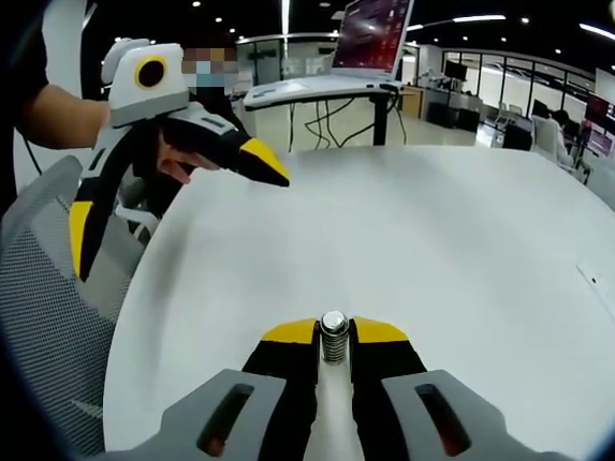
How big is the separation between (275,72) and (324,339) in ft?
19.682

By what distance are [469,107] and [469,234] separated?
5.539 metres

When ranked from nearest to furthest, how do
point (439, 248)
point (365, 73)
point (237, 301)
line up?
1. point (237, 301)
2. point (439, 248)
3. point (365, 73)

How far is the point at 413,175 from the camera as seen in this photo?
0.357 m

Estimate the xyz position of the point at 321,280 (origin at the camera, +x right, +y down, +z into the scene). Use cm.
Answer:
(1.2, 4.5, 20.0)

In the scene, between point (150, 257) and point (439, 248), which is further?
point (150, 257)

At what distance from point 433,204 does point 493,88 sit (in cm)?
625.9

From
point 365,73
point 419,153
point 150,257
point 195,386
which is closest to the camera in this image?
point 195,386

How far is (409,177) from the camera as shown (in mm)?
349

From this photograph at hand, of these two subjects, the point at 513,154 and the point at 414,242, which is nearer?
the point at 414,242

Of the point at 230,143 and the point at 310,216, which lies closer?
the point at 230,143

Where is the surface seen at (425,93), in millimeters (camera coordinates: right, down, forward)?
(2419, -2867, 3668)

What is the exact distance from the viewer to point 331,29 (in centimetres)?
390.2

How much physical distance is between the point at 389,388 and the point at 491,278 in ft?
0.658

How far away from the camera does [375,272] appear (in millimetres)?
200

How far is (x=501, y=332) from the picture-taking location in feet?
0.407

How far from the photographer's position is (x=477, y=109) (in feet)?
11.873

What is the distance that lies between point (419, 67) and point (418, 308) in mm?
6506

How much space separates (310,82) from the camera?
1.267 feet

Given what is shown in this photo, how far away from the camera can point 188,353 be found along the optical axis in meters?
0.145

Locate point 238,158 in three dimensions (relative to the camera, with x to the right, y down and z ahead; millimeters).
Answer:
(-54, -55, 165)

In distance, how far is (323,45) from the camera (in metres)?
4.189

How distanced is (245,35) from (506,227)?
6.291m
